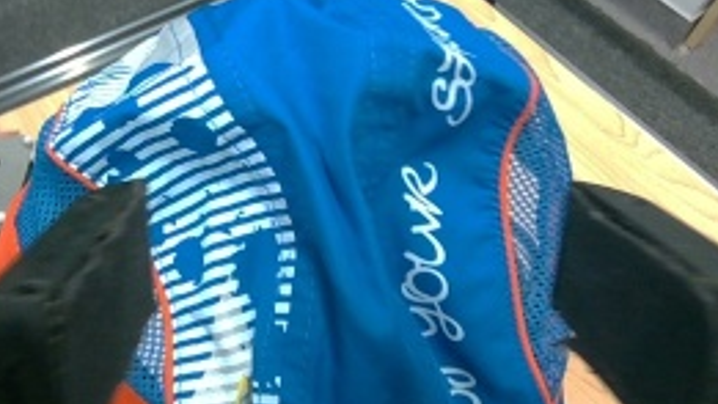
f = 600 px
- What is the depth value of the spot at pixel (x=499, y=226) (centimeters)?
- 16.6 cm
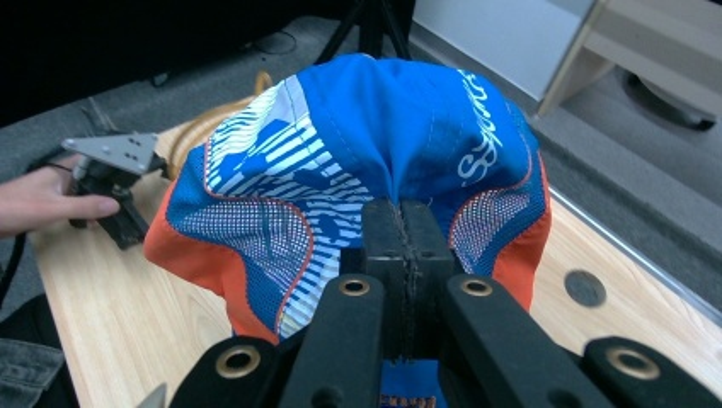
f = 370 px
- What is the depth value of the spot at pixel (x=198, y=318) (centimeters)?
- 40.9 cm
